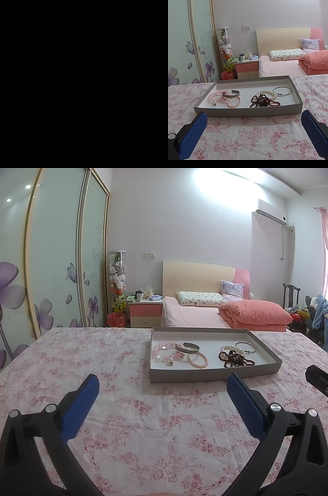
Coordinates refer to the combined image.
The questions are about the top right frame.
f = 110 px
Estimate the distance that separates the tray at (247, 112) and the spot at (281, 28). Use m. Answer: Around 2.198 m, point to point.
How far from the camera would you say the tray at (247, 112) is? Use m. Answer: About 0.295 m from the camera.
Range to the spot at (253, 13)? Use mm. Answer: 2050 mm from the camera.
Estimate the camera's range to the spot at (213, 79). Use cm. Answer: Approximately 214.1 cm.
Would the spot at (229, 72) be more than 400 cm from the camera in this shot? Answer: No
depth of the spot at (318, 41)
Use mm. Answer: 1939 mm, roughly.
